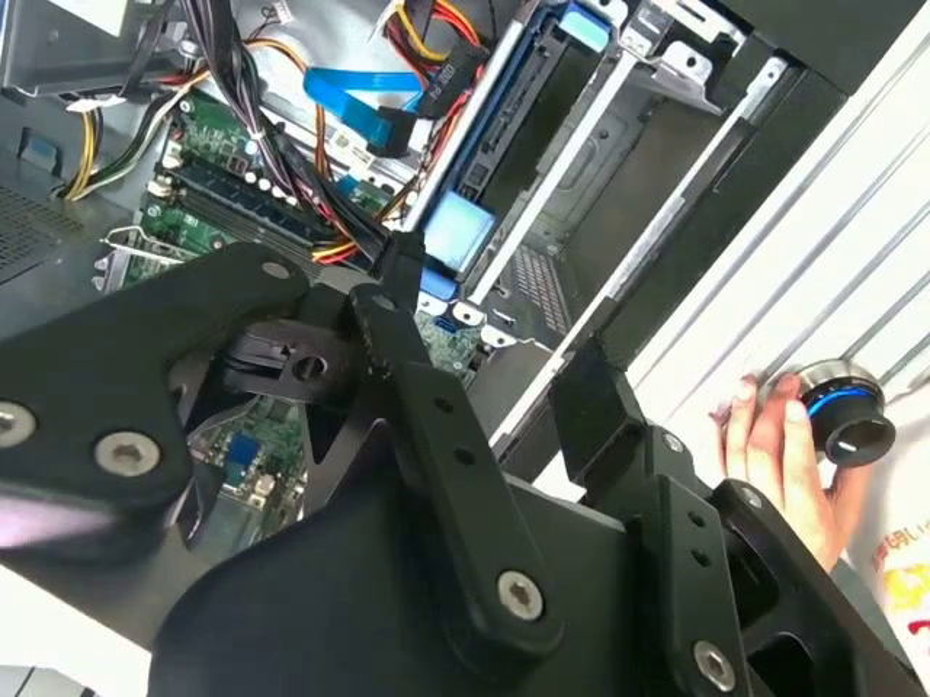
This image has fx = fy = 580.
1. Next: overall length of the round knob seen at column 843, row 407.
7.7 centimeters
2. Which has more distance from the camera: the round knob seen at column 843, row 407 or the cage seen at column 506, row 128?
the round knob
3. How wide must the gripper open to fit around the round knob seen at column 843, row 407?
5.2 centimeters
